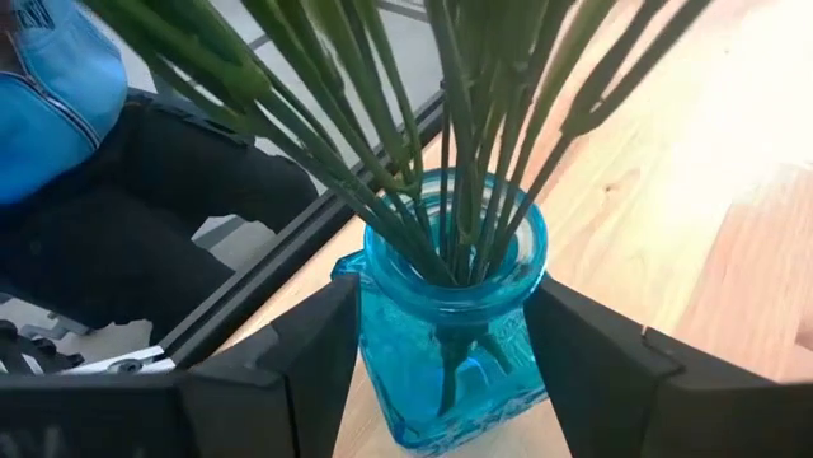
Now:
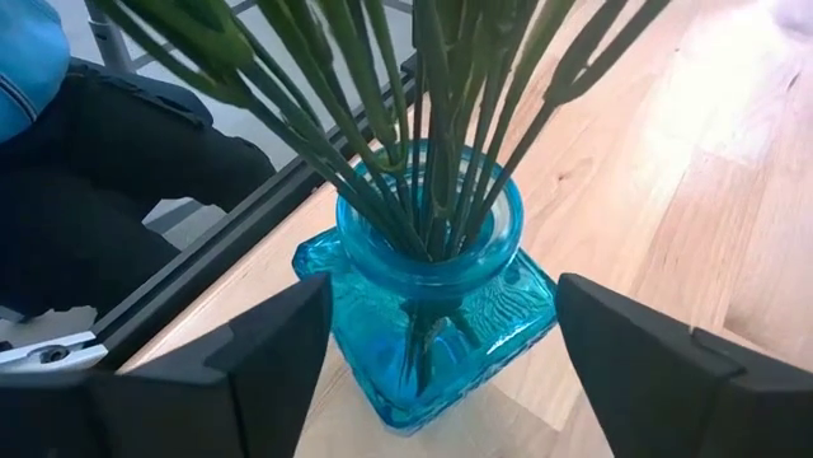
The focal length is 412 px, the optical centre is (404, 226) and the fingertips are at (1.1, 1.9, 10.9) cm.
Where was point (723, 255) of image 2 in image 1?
[791, 265]
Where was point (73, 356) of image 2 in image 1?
[146, 369]
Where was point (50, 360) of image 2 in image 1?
[127, 372]
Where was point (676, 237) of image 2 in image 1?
[736, 248]
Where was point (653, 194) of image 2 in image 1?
[708, 203]
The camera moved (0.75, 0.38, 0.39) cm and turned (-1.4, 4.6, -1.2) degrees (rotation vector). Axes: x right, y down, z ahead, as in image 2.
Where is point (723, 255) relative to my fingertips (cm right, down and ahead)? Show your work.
Same point in image 1: (791, 265)
Lens distortion: small
Without the rotation = (791, 265) rotated by (1.4, -4.6, 1.2) degrees = (732, 260)
Parallax in x = 732 − 723 = 9 px, too small to triangulate
Depth ≈ 23.7 cm
Right of the camera ≈ 18.6 cm
Down from the camera ≈ 1.7 cm
From the fingertips = (right, down, depth) − fingertips = (18.6, 1.7, 23.7) − (1.1, 1.9, 10.9) = (17.5, -0.2, 12.8) cm
Is that point where the fingertips would close? no
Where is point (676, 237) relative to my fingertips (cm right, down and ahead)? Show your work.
Same point in image 1: (736, 248)
Lens distortion: small
Without the rotation = (736, 248) rotated by (1.4, -4.6, 1.2) degrees = (684, 243)
Parallax in x = 684 − 676 = 8 px, too small to triangulate
Depth ≈ 24.4 cm
Right of the camera ≈ 16.3 cm
Down from the camera ≈ 0.6 cm
From the fingertips = (right, down, depth) − fingertips = (16.3, 0.6, 24.4) − (1.1, 1.9, 10.9) = (15.2, -1.3, 13.5) cm
Is that point where the fingertips would close? no
